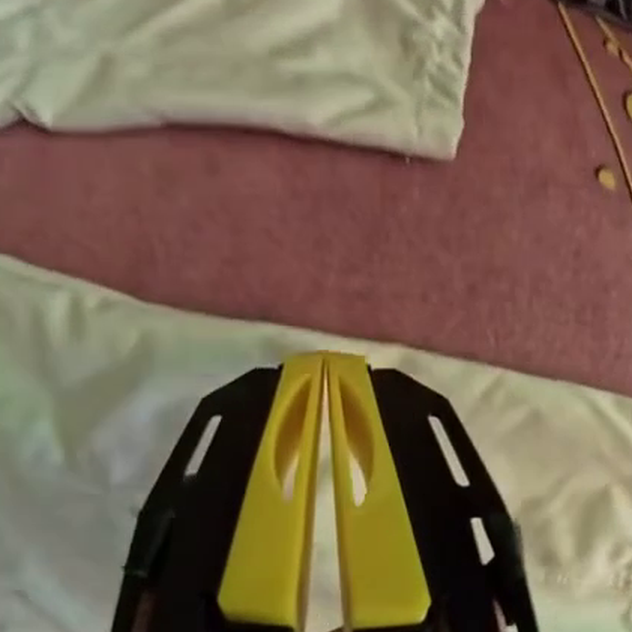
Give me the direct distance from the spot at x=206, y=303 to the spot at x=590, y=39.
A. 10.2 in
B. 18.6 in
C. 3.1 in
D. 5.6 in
B
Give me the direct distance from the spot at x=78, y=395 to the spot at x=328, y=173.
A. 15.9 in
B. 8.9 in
B
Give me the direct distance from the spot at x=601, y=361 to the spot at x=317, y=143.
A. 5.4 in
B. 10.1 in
B
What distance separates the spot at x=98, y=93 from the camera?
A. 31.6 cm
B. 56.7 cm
A
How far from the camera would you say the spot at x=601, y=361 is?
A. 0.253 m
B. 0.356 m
A
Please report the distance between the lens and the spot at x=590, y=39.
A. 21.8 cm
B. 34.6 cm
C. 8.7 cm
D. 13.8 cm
B
